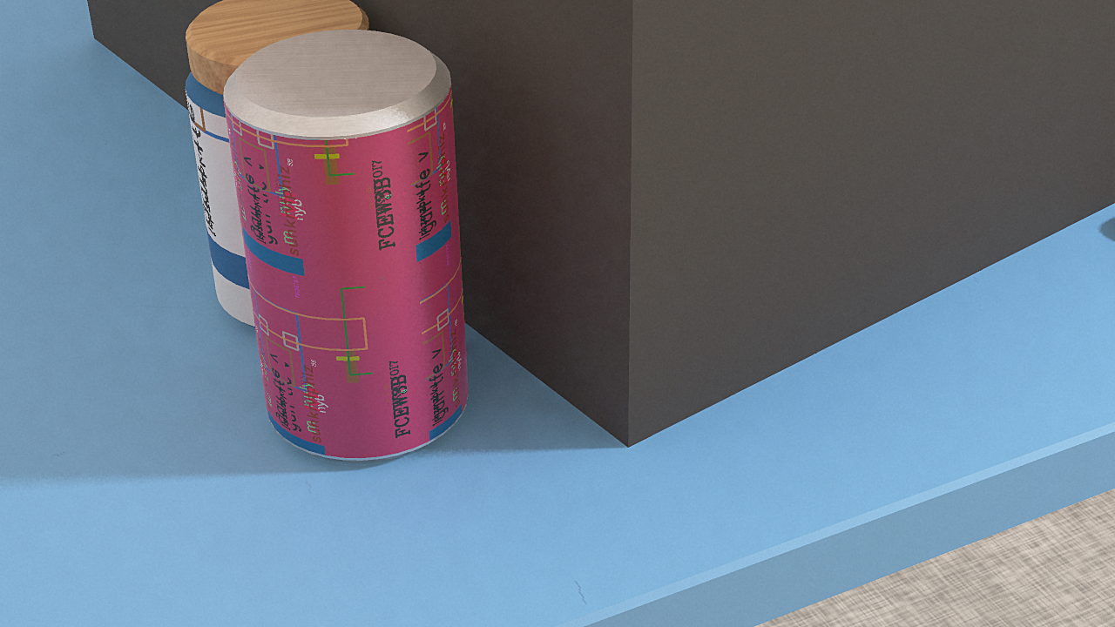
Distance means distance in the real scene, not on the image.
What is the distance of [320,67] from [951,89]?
0.211 metres

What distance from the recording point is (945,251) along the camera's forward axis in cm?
60.1

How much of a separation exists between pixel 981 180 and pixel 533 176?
0.564ft

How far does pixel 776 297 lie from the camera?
551mm

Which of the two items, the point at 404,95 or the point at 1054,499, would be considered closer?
the point at 404,95

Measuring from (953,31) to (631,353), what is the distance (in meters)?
0.151

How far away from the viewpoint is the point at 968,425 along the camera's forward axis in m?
0.544

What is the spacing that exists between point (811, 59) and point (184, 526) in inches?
9.29

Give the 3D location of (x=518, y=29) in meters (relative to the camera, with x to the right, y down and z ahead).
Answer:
(-0.012, -0.085, 0.503)

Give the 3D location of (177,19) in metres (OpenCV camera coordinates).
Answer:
(-0.161, -0.124, 0.712)

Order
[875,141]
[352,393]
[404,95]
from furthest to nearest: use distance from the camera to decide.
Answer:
[875,141], [352,393], [404,95]

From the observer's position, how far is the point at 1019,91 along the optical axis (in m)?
0.585

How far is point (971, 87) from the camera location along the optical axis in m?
0.567

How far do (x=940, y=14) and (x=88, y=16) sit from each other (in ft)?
1.495

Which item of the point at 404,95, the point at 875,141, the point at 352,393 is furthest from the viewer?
the point at 875,141

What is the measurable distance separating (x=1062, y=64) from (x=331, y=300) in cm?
27.7

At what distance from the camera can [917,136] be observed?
1.837ft

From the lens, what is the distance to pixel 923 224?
0.585m

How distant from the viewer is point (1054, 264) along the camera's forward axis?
2.047 feet

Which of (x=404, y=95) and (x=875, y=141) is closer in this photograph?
(x=404, y=95)

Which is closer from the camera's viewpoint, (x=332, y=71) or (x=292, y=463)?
(x=332, y=71)

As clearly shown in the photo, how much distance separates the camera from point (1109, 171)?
25.47 inches

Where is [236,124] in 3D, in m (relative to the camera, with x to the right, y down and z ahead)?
(-0.091, -0.054, 0.477)
